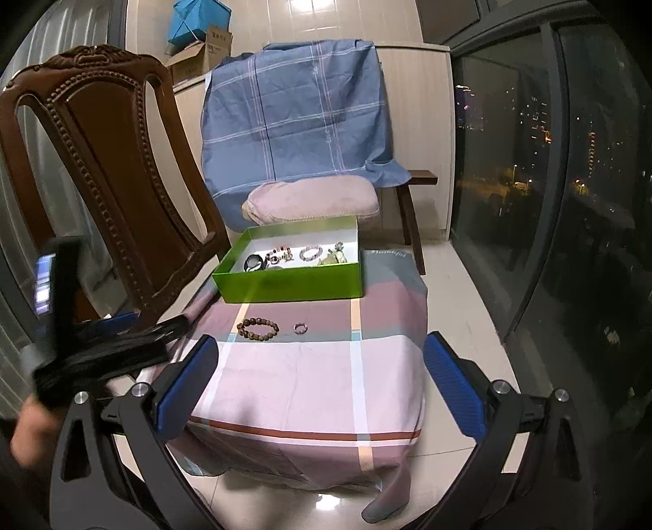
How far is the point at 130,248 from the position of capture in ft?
1.06

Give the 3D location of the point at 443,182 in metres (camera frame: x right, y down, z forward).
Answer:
(0.648, -0.438, 1.182)

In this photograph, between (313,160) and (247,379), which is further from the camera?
(313,160)

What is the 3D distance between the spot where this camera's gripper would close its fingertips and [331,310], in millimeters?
295

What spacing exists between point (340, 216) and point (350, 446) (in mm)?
466

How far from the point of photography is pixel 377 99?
0.96 metres

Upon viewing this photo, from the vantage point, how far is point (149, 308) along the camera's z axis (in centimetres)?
34.5

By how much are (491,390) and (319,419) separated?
0.25 meters

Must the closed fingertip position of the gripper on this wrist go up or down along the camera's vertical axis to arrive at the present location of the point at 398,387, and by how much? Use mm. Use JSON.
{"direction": "down", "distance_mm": 119}

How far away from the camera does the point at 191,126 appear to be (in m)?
1.15

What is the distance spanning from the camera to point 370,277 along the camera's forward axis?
47.3cm

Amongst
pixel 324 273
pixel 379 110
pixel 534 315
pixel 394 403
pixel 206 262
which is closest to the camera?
pixel 394 403

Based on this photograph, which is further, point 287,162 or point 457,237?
point 457,237

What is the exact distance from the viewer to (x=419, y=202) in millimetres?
1267

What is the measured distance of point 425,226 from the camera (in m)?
1.34

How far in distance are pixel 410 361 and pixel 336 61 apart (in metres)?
1.22

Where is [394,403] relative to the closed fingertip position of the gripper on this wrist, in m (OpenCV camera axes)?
(0.086, 0.132, 0.134)

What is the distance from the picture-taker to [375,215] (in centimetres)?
64.0

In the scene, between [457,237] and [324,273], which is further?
[457,237]

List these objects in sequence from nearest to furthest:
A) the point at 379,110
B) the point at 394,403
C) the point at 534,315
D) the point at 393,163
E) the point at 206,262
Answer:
the point at 394,403, the point at 206,262, the point at 534,315, the point at 379,110, the point at 393,163

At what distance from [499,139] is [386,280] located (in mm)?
807

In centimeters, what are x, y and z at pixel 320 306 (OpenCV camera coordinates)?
(-0.3, 7.2, 43.3)

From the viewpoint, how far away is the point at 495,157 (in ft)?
2.51

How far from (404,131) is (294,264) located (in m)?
0.95

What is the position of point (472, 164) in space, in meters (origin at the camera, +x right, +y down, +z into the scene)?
(0.726, -0.483, 0.983)

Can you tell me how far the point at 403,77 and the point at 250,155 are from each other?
854mm

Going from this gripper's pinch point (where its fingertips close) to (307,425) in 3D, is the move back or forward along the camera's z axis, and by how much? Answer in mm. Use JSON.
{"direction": "forward", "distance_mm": 126}
